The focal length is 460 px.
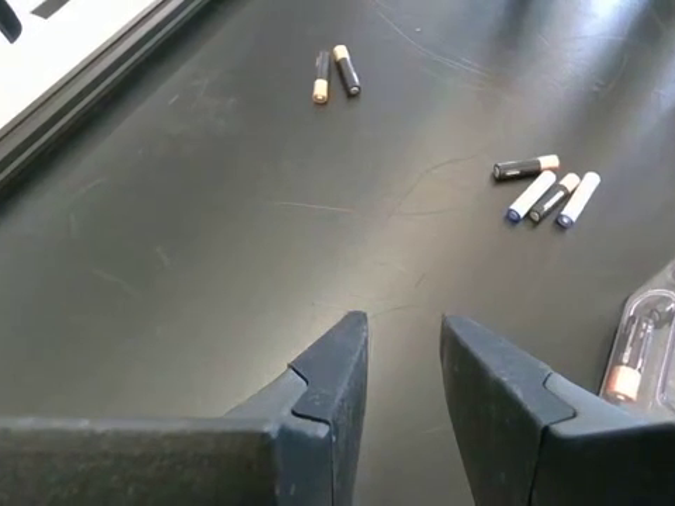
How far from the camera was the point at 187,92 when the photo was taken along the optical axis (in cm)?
34.7

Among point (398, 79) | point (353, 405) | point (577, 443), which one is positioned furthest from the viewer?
point (398, 79)

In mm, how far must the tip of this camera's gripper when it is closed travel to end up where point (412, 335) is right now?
158

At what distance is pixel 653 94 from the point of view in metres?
0.336

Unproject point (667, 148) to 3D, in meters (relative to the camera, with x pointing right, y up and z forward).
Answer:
(0.239, 0.076, 0.314)

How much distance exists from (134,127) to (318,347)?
0.307 metres

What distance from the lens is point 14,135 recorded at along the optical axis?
309 millimetres

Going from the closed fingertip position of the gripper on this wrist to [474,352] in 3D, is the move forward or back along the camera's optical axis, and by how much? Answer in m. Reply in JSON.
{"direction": "back", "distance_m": 0.029}

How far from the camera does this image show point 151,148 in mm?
326

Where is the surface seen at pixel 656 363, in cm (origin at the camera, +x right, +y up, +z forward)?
(17.4, -6.0, 23.6)

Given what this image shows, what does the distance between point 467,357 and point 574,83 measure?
1.114 feet

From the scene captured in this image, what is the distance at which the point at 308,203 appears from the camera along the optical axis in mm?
302

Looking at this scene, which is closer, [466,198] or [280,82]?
[466,198]

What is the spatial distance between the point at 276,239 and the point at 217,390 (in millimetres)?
96

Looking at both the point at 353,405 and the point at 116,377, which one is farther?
the point at 116,377

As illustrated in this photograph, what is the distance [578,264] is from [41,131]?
36.5 centimetres

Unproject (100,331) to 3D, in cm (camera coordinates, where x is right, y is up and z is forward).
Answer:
(-13.7, -4.5, 27.0)

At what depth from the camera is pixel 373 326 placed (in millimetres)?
265

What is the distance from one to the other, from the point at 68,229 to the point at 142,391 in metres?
0.121

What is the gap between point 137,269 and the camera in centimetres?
28.6

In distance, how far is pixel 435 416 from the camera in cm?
24.3

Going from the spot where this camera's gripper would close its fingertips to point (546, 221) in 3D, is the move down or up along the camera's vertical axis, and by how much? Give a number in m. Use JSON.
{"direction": "up", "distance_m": 0.041}

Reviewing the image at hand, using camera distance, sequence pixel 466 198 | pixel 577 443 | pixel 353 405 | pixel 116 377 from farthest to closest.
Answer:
pixel 466 198, pixel 116 377, pixel 353 405, pixel 577 443

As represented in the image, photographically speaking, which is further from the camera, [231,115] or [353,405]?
[231,115]

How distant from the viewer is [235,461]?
0.117 ft

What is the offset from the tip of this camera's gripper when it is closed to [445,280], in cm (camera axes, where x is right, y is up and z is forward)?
(5.0, 0.3, 16.7)

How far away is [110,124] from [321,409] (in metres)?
0.338
